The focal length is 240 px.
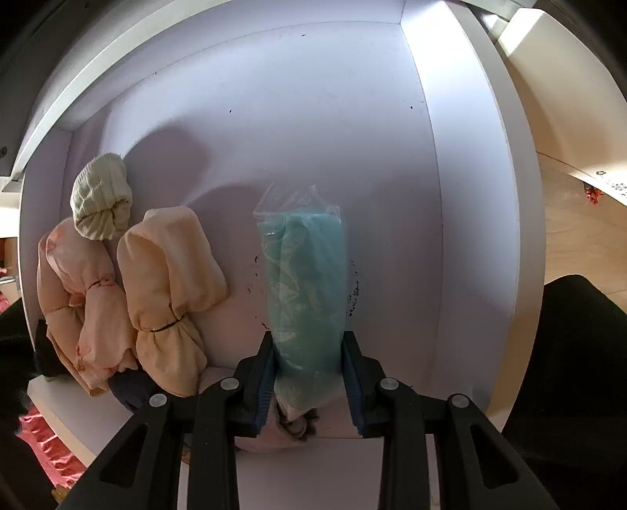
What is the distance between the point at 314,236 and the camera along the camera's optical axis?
0.09m

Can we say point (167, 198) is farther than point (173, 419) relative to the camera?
Yes

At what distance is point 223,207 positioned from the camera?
0.15m

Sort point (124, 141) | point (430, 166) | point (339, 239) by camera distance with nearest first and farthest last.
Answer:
point (339, 239) → point (430, 166) → point (124, 141)

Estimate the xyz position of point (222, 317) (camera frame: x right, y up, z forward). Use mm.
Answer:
(-61, -31, 165)

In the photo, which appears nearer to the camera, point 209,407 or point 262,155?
point 209,407

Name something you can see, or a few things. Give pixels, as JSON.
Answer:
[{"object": "dark garment", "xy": [129, 388]}, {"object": "clear bag", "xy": [306, 275]}, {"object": "white drawer", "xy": [470, 196]}, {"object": "cream ribbed roll", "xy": [102, 200]}]

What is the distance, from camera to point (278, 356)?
10.2cm

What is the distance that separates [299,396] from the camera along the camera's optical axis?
10.6cm

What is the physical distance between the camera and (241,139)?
145 mm

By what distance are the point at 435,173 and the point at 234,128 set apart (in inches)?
5.47

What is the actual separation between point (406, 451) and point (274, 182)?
0.15 m

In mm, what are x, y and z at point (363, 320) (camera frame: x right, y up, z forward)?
(34, -29, 145)

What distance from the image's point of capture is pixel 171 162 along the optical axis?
0.514 ft

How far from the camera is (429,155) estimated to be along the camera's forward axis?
126 mm

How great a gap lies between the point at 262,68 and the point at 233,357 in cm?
22.5

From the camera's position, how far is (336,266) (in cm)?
9.7

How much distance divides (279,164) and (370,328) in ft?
0.39
